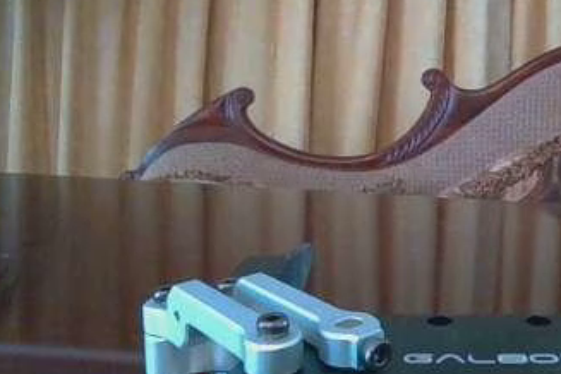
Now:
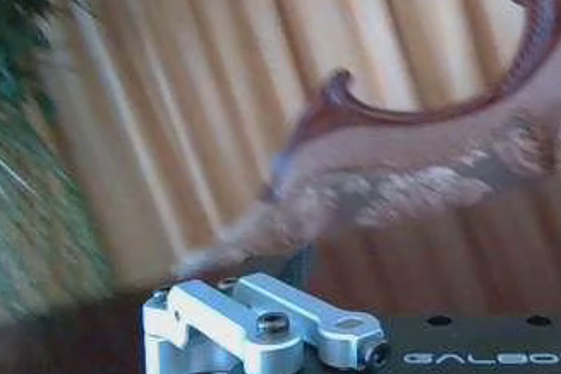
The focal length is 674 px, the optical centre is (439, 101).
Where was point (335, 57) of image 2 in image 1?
[243, 78]
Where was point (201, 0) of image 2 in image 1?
out of view
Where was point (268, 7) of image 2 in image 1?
[200, 12]
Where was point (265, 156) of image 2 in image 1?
[139, 144]
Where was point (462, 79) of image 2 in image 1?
[353, 138]
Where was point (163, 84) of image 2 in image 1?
[66, 45]
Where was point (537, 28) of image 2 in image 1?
[436, 115]
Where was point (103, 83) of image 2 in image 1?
[6, 21]
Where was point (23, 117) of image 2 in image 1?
out of view
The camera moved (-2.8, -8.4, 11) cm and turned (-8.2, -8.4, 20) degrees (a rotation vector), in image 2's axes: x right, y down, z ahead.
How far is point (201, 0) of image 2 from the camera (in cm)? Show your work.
In image 1: out of view, so can't triangulate
Depth by eye ≈ 247.1 cm
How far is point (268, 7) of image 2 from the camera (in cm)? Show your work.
In image 1: (200, 12)
Lens distortion: small
Corrected for the turn = (200, 12) rotated by (8.2, 8.4, -20) degrees = (269, -11)
Parallax in y = -11 - 7 = -18 px
Pixels from centre = -11 - 101 = -112 px
Depth = (focal length · move down - pixels from centre · move ahead) / parallax = (674 · (-8.4) - (-112) · 11) / (-18) = (-5661.6 - (-1232)) / (-18) = -4429.6 / (-18) = 246.1 cm
